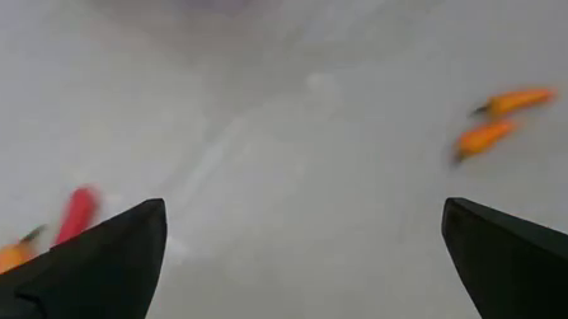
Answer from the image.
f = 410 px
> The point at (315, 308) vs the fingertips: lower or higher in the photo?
lower
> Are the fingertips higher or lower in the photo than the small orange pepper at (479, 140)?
lower
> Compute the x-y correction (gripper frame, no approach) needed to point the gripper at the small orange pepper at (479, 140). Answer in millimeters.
129 mm right, 29 mm down
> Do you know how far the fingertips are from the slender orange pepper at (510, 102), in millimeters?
240 mm
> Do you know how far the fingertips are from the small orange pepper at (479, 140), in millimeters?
206 mm
